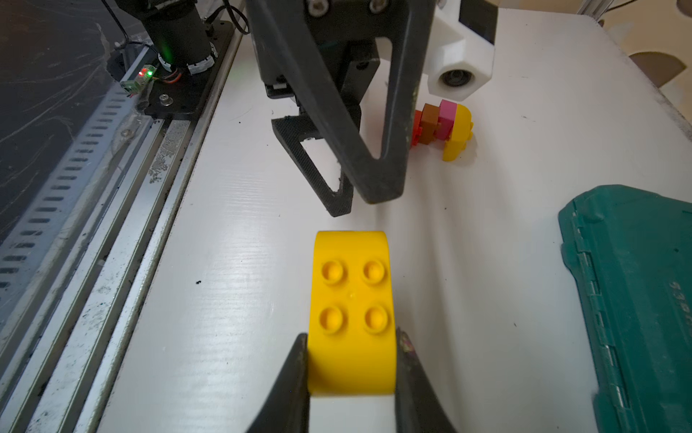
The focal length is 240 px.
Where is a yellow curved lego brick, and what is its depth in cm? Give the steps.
Position in the image: (351, 334)
Endpoints: (310, 313), (393, 313)
Size in pixels = 393 - 310 = 83 px
Actual size ≈ 3.1 cm
Distance = focal length · actual size / size in pixels = 240 · 3.1 / 83 = 9.0 cm
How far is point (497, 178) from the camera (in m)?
0.287
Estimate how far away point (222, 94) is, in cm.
31.9
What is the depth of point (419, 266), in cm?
23.2
